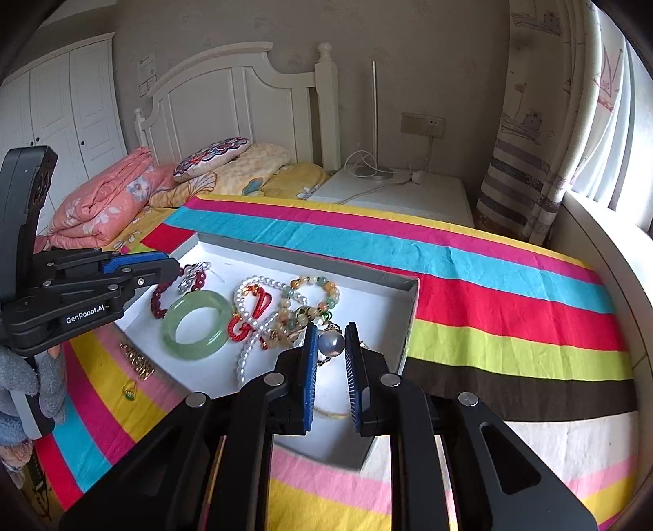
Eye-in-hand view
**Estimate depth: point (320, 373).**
190 mm

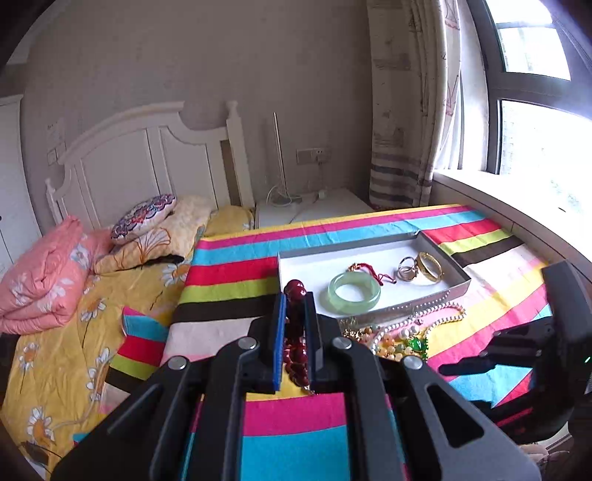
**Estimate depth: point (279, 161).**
1095 mm

